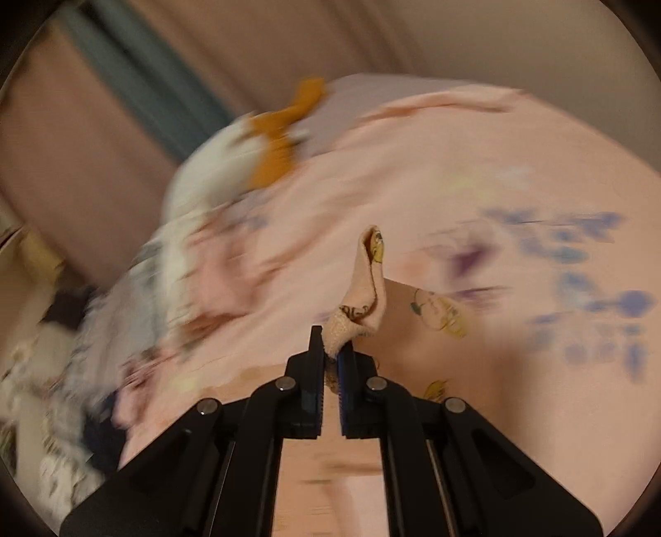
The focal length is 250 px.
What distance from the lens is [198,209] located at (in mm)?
449

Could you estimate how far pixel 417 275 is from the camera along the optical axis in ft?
1.007

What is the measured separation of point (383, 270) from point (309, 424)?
0.962 ft

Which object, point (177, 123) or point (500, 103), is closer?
point (500, 103)

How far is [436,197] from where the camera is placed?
1.161ft

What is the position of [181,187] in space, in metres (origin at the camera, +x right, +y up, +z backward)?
(-0.471, 0.260, -0.666)

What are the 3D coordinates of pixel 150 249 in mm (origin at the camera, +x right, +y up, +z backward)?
(-525, 63, -600)

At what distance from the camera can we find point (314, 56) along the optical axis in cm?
83.4

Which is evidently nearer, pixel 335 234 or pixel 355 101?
pixel 335 234

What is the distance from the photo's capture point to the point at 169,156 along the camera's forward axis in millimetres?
922

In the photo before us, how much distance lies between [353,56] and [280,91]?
38.8 centimetres

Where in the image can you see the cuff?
(363, 289)

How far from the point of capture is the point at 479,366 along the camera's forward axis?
7.37 inches

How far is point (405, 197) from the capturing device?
38.7 cm

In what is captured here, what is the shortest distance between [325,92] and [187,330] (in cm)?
99.6

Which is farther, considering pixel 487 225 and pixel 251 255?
pixel 251 255

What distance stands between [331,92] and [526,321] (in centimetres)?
106.8

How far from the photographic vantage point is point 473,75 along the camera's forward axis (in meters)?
0.684
